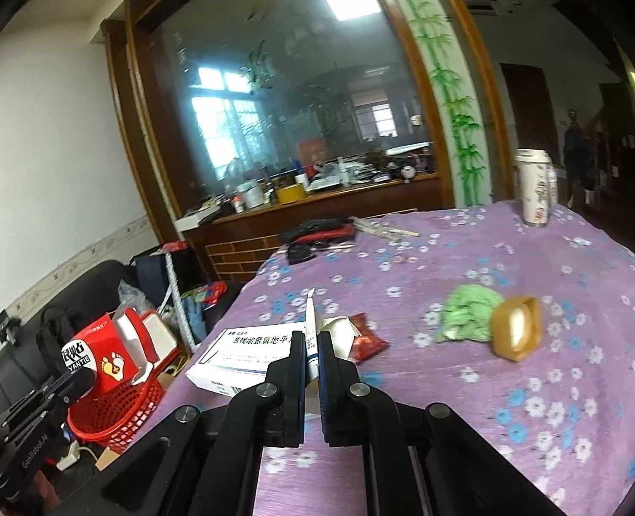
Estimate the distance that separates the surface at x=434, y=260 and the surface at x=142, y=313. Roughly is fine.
Roughly 111 centimetres.
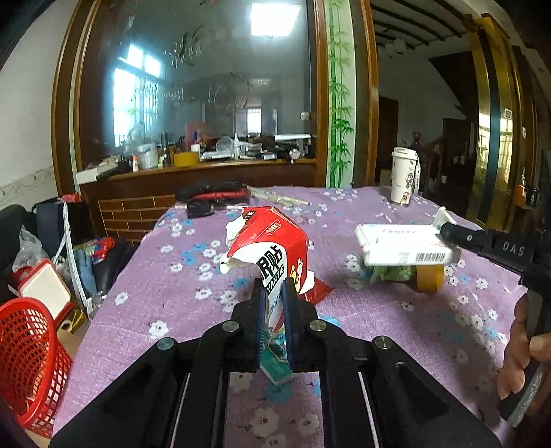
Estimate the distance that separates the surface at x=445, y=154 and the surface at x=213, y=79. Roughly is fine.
Roughly 345 centimetres.
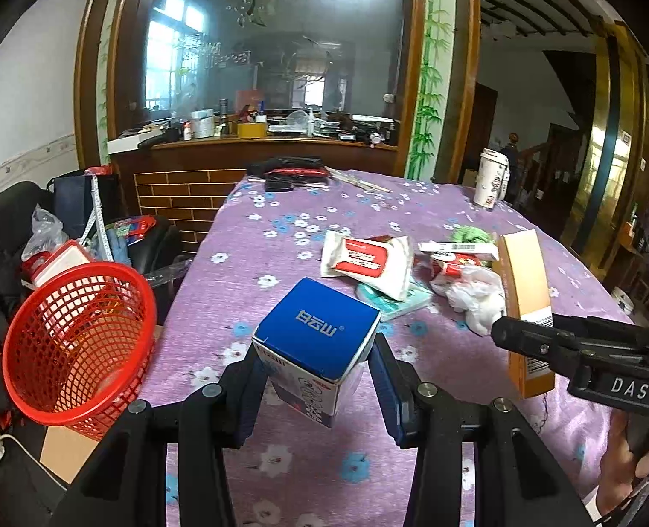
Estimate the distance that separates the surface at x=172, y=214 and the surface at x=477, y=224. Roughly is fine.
Roughly 110 centimetres.
